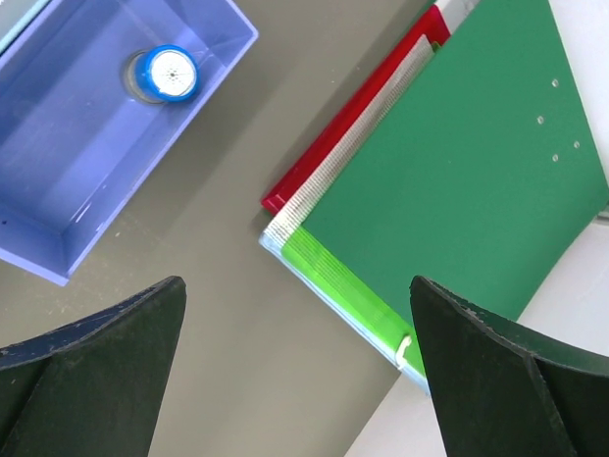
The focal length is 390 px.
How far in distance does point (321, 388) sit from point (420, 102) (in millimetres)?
288

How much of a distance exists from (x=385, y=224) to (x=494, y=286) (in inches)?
7.07

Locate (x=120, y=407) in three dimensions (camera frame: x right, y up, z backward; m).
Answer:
(-0.046, -0.045, -0.096)

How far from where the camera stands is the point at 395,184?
0.295 metres

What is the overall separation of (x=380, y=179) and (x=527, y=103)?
0.559 ft

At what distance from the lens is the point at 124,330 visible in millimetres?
98

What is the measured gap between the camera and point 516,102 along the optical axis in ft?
1.094

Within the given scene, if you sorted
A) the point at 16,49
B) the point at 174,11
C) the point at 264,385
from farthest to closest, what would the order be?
the point at 264,385 > the point at 174,11 > the point at 16,49

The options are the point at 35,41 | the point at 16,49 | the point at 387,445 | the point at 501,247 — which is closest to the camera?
the point at 16,49

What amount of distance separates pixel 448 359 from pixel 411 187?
0.210 metres

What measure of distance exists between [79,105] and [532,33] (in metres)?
0.352

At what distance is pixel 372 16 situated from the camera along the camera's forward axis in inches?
12.86

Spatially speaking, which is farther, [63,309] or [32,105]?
[63,309]

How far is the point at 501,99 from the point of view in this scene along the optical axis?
324 mm

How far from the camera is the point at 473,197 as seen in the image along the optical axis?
13.46 inches

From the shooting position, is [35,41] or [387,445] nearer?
[35,41]

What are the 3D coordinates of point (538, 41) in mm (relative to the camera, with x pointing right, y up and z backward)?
(202, 161, -327)

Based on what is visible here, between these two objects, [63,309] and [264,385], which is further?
[264,385]

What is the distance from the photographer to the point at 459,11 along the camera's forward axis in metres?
0.366

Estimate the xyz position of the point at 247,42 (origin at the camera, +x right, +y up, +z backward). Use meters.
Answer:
(-0.031, 0.101, -0.209)

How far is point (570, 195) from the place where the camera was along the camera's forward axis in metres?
0.417

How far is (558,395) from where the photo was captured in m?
0.063

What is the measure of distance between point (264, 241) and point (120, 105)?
0.135 m
